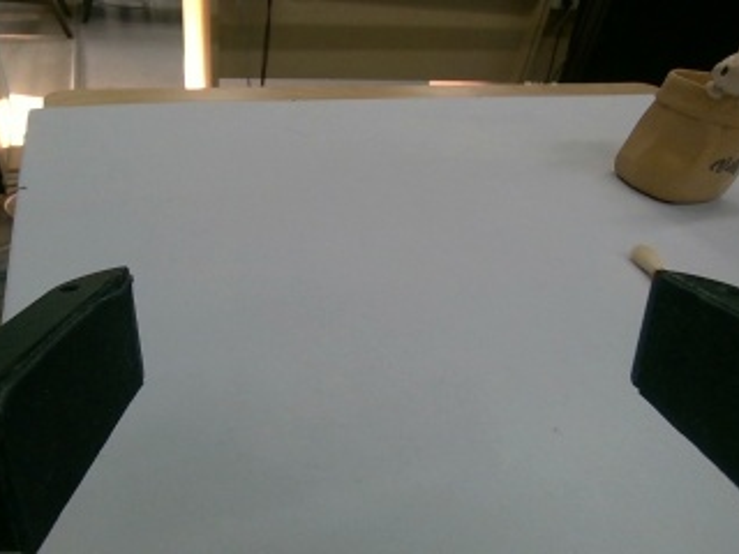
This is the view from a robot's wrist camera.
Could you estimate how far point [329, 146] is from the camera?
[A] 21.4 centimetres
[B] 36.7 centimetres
[B] 36.7 centimetres

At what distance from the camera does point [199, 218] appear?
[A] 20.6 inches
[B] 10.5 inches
[B] 10.5 inches

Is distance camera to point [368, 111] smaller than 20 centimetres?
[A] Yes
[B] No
[B] No

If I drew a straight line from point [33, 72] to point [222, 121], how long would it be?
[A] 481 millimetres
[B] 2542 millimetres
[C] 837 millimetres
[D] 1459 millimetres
[B] 2542 millimetres

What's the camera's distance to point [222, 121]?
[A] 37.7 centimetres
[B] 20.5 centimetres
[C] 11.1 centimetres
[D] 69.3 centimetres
[A] 37.7 centimetres

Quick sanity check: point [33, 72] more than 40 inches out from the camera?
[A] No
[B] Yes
[B] Yes

